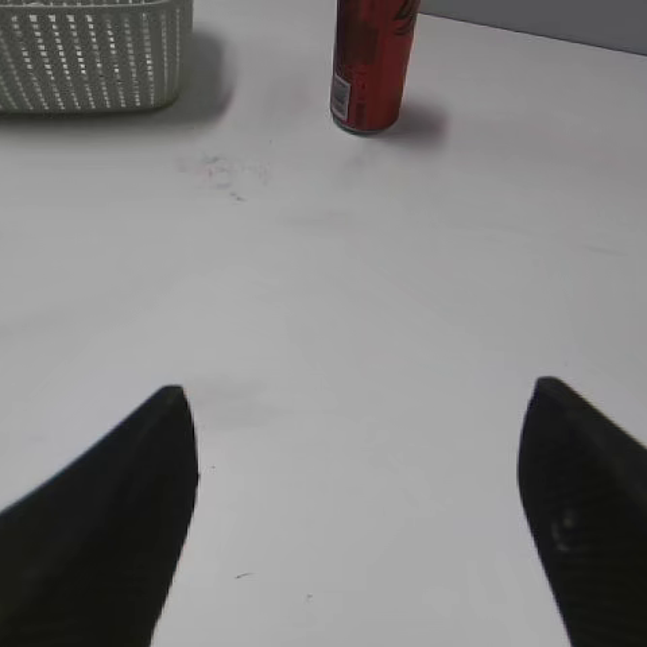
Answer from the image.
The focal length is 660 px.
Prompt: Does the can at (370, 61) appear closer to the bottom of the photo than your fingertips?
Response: No.

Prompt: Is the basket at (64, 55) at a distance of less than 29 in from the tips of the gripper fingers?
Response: Yes

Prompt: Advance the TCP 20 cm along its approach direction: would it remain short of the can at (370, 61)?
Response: Yes

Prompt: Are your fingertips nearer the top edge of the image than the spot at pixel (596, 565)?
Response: Yes.

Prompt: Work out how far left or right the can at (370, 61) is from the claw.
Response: Just about 1.2 cm right.

